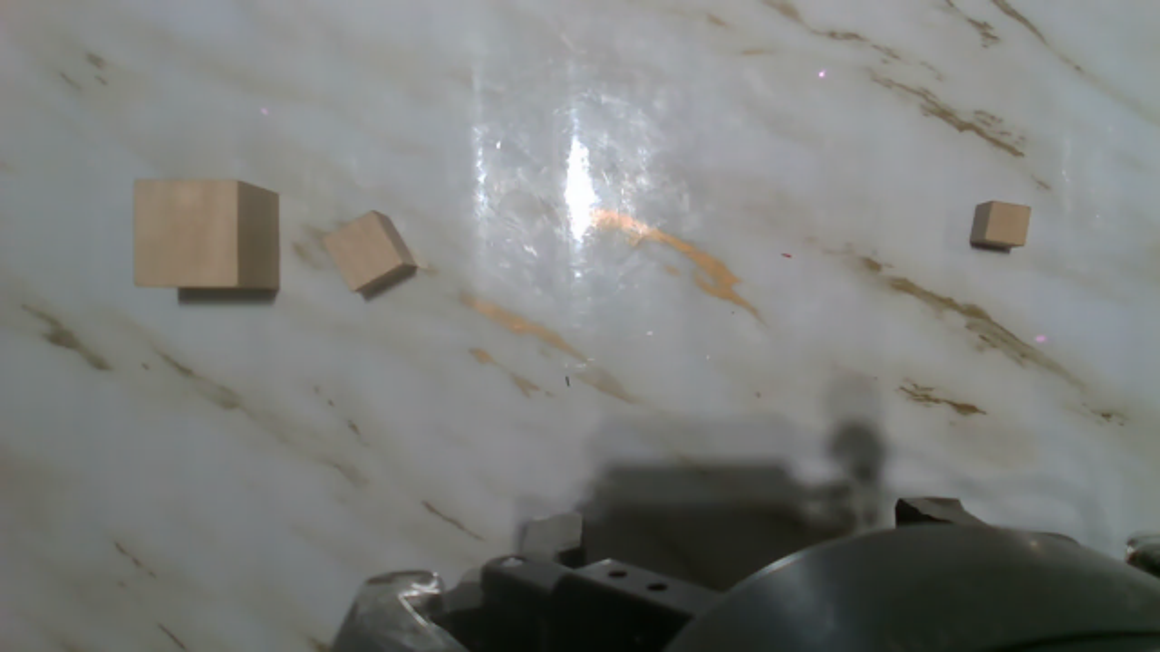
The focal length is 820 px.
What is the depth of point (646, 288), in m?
0.43
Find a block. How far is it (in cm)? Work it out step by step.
Pixel: (203, 220)
Endpoints: (206, 180), (206, 287)
Apparent size = 287 − 180 = 107 px
True size ≈ 4.9 cm
Depth = focal length × true size / apparent size = 820 × 4.9 / 107 = 37.6 cm
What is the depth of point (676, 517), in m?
0.43
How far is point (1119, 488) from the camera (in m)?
0.43
